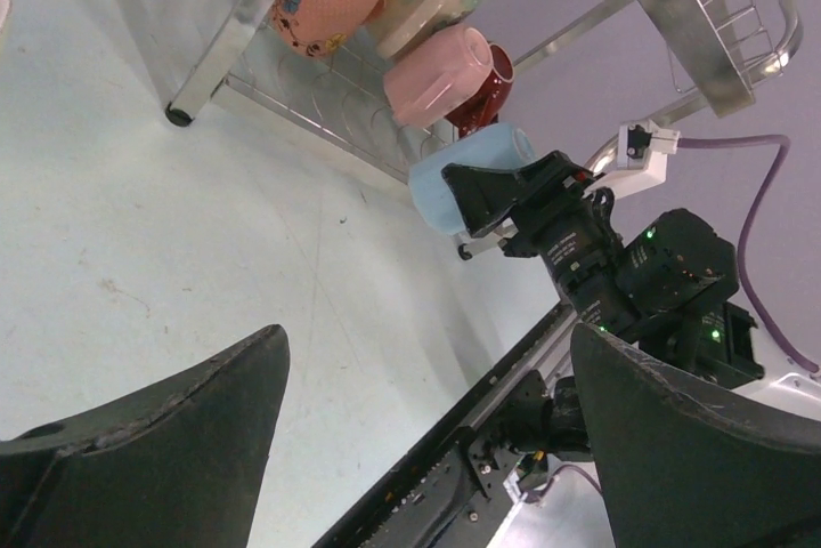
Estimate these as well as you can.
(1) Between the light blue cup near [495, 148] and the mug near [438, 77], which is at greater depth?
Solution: mug
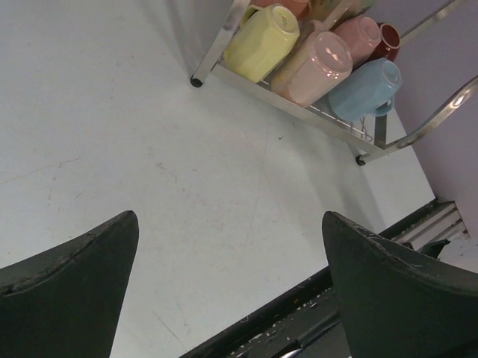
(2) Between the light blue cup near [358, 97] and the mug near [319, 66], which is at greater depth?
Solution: light blue cup
